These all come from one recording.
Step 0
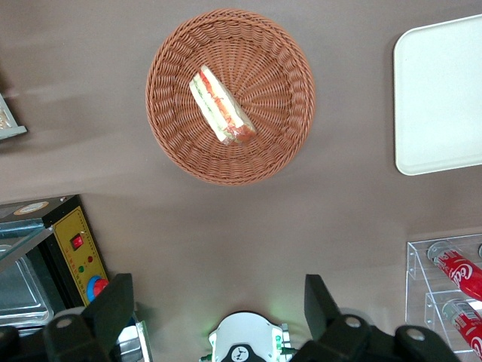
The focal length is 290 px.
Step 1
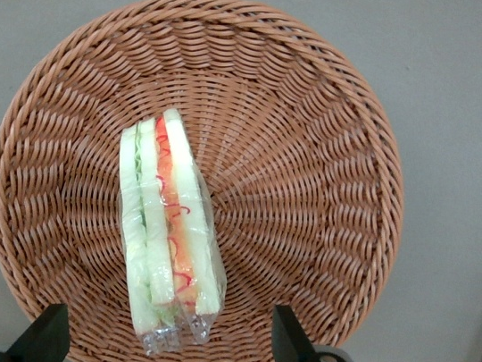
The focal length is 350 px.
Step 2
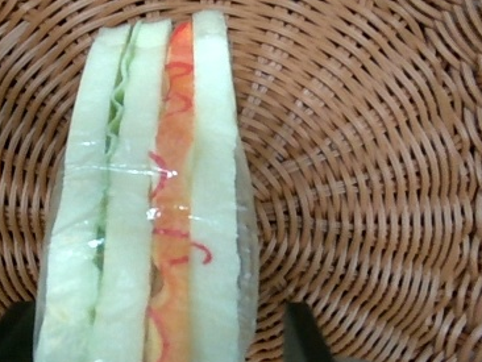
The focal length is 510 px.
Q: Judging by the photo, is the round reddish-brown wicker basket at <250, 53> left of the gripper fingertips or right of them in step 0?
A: right
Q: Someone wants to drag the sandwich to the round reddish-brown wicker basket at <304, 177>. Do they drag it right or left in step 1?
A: right
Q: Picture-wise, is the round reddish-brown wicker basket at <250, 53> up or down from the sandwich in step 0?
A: up
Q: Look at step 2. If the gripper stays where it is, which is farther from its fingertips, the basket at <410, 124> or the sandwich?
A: basket
